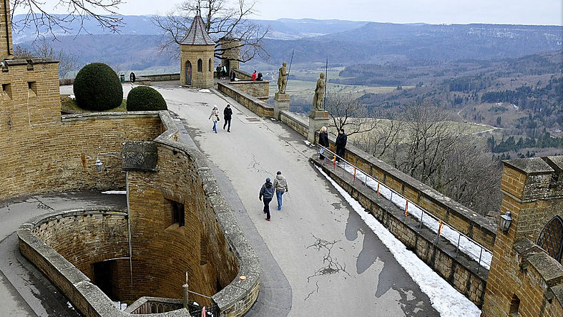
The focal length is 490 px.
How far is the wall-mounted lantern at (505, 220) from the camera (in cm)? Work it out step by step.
Edges: (507, 210), (505, 233)
Actual span ≈ 37.9 cm
Apparent span = √((507 − 505)² + (233 − 210)²) = 23 px
Depth = focal length × actual span / apparent span = 490 × 37.9 / 23 = 807.4 cm
